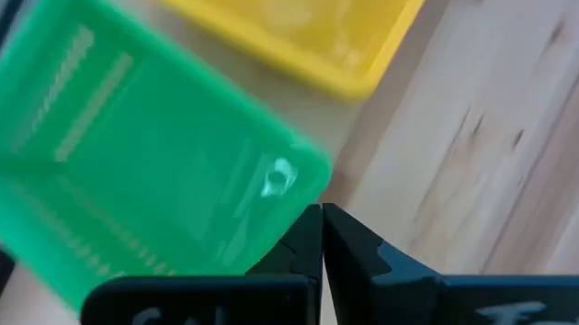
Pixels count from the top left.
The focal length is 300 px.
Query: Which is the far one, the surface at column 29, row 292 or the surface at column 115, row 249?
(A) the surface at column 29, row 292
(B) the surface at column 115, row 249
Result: A
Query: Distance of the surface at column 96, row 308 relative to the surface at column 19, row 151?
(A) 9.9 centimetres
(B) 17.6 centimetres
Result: B
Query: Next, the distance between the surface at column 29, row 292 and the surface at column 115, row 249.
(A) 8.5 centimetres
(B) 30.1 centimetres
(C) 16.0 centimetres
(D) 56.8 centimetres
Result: C
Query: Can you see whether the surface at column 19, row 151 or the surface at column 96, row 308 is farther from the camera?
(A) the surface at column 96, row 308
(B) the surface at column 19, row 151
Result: B
